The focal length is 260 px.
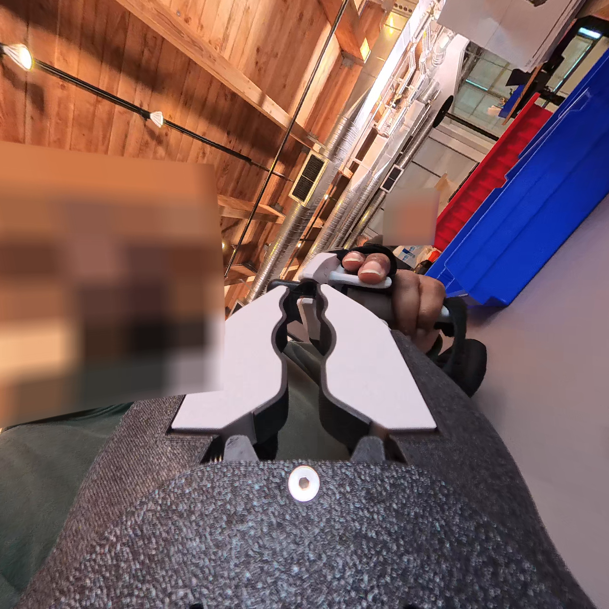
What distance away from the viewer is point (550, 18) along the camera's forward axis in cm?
25.3

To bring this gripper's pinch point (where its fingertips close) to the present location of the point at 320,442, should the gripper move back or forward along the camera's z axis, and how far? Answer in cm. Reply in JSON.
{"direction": "forward", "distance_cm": 14.6}

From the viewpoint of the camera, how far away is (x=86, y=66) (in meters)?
1.837

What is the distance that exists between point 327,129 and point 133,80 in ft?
9.413

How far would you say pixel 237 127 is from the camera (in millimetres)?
3062

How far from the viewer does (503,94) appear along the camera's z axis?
15.928 feet

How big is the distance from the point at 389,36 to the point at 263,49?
5.219 feet

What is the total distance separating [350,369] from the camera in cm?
7.9

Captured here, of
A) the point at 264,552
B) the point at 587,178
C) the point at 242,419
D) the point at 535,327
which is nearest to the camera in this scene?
the point at 264,552

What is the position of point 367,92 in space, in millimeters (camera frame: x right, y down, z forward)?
(810, -2713, 3269)

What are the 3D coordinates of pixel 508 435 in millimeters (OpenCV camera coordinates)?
(155, 100, 194)

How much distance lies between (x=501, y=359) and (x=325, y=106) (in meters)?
4.752

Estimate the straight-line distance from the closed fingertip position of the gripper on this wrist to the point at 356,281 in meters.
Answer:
0.057

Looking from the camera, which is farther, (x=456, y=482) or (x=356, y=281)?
(x=356, y=281)

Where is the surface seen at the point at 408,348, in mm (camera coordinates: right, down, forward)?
(35, 15, 87)

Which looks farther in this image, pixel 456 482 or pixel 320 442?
pixel 320 442

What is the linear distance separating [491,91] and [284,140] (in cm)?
495.0

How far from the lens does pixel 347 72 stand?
373.1cm

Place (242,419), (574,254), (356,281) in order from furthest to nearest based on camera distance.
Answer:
(574,254)
(356,281)
(242,419)

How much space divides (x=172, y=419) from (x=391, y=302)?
182 millimetres

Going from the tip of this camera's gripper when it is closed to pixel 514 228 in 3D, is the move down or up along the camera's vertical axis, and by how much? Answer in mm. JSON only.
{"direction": "up", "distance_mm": 95}

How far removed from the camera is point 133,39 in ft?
6.331

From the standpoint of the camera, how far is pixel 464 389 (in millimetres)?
278

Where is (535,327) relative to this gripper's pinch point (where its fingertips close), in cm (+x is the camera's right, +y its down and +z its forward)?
(23.8, 3.2, 11.8)

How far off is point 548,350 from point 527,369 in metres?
0.022

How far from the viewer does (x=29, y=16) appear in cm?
153.4

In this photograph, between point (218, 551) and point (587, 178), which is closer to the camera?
point (218, 551)
